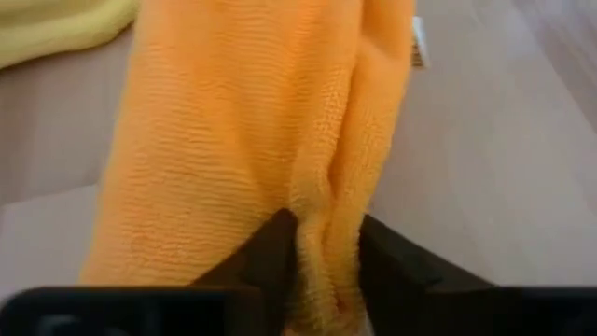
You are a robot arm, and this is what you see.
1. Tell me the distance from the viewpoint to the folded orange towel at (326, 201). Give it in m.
0.098 m.
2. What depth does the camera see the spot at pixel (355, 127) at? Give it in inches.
4.2 in.
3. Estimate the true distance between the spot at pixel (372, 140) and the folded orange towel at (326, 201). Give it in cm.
2.7 cm.
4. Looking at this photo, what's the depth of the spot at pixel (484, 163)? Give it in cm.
11.5 cm.
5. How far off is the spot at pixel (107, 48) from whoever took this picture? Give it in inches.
5.5 in.
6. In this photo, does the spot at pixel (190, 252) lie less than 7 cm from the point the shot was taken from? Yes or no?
No.
